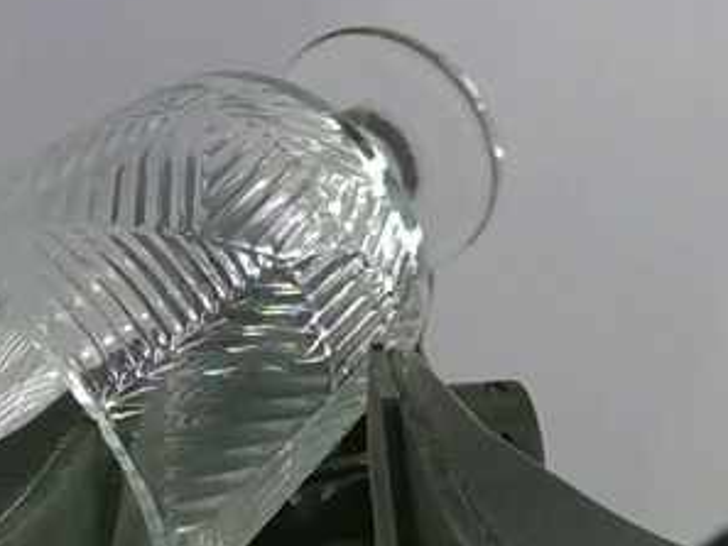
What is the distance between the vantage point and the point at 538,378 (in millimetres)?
720

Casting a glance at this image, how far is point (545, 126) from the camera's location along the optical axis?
678 millimetres

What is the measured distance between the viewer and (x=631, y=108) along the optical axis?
2.258 ft

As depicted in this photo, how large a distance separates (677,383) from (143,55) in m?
0.47

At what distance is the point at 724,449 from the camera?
0.78 meters

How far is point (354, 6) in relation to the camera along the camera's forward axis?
63.3cm

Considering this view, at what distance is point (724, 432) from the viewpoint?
773 mm

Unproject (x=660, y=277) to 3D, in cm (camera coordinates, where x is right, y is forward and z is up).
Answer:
(21.9, 72.6, -0.3)

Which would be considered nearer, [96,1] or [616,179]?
[96,1]

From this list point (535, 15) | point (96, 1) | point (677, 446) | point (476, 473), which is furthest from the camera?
point (677, 446)

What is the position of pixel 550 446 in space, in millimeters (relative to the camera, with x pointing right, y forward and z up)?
(140, 739, -131)

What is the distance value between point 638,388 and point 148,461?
66.6 cm

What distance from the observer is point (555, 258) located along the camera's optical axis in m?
0.70

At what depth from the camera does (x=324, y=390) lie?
0.491 feet

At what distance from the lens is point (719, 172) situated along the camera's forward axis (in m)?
0.71

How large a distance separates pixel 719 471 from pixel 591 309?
7.20 inches

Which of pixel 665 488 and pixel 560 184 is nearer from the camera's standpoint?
pixel 560 184

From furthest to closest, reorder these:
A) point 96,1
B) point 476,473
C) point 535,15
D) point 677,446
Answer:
point 677,446 > point 535,15 > point 96,1 > point 476,473

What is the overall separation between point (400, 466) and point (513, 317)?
1.971ft

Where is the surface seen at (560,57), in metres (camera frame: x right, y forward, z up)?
(0.135, 0.668, 0.149)

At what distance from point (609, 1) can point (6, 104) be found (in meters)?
0.41
